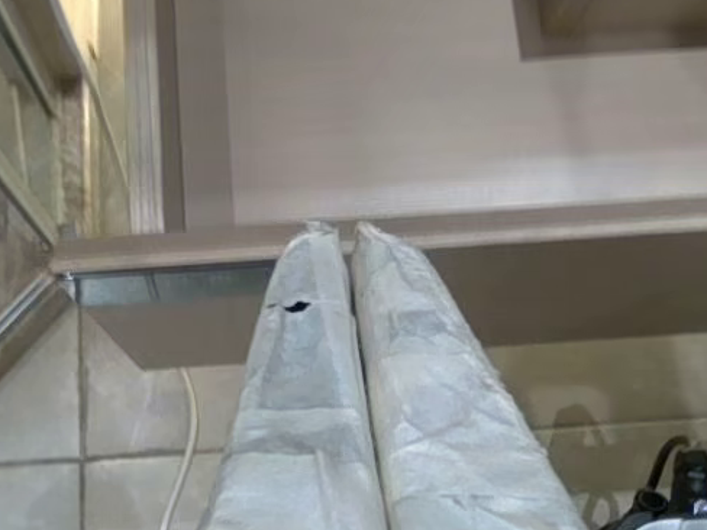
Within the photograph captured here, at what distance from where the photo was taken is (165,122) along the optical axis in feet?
1.66

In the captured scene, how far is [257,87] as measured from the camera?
0.62 metres

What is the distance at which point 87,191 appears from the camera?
82.0cm

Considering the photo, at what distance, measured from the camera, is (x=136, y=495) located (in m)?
0.76

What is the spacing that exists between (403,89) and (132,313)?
0.901 feet

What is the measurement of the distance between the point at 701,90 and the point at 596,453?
330mm

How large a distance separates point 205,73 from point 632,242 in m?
0.32

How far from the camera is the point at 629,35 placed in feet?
2.15

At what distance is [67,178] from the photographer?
813 millimetres

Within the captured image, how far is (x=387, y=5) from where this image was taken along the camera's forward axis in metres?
0.65

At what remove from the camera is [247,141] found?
60.6cm

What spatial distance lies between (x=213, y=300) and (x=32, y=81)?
41.8 centimetres

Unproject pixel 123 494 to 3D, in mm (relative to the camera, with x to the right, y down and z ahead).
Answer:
(-196, 193, 756)

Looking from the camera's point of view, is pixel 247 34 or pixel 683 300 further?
pixel 247 34

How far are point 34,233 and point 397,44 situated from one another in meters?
0.36

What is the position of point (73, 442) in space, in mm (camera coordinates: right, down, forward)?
(-241, 151, 763)

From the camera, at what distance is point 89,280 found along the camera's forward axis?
1.255 feet

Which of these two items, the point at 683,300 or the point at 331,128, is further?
the point at 331,128

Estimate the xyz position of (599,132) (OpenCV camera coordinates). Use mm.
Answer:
(155, -85, 633)

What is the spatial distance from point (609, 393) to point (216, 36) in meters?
0.47
